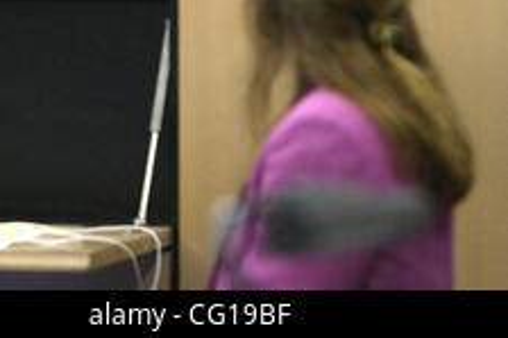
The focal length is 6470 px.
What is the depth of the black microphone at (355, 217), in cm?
584.0
